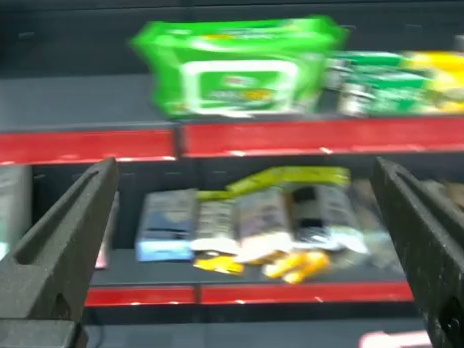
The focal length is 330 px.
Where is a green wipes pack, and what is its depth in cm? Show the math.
Pixel: (240, 68)
Edges: (238, 22), (241, 116)
Apparent span = sqrt((241 - 238)^2 + (116 - 22)^2) = 94 px
Real span: about 10.4 cm
Distance = focal length * real span / apparent span = 330 * 10.4 / 94 = 36.5 cm
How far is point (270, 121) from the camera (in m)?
0.407
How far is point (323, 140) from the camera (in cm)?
41.7
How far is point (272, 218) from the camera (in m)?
0.740
